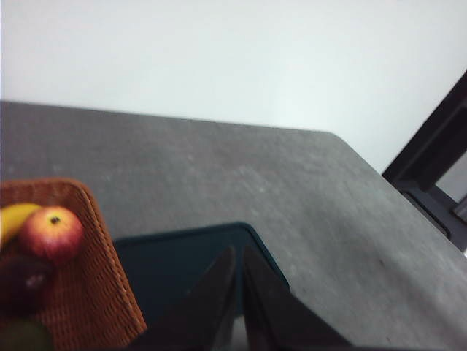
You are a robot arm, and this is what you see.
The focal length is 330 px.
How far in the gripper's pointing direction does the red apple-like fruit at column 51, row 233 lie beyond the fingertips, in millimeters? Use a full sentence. The approach-axis offset between the TCP and the red apple-like fruit at column 51, row 233 is 229 millimeters.
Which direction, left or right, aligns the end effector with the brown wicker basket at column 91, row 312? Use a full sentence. Relative to the end effector, the brown wicker basket at column 91, row 312 falls on the left.
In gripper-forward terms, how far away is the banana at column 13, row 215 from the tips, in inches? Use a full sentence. Along where the gripper points, the separation between its tips and the banana at column 13, row 215 is 10.1 inches.
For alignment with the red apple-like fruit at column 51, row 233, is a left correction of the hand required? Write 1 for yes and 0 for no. 1
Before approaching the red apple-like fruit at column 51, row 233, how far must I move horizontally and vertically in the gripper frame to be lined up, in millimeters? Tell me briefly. Move 216 millimeters left and 125 millimeters down.
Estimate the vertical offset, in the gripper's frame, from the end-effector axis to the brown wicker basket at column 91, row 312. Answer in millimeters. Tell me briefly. Shift 217 millimeters down.
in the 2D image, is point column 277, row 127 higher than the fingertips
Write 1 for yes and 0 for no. 1.
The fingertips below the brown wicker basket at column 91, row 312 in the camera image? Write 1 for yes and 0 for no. 0.
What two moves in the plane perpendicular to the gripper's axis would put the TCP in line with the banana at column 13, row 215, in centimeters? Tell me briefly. It's 27.6 centimeters left and 11.6 centimeters down.
